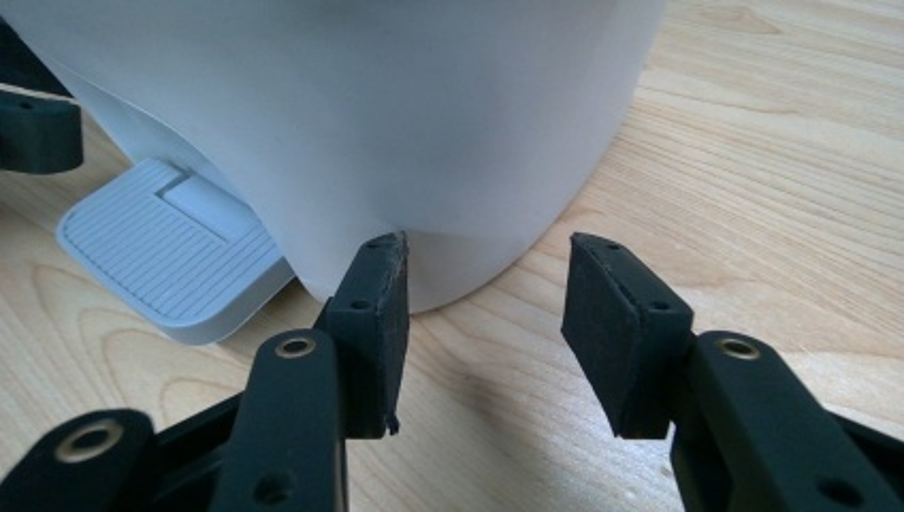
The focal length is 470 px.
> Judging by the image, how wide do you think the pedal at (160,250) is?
Maybe 4.1 cm.
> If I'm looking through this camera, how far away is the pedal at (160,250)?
13.2 cm from the camera.
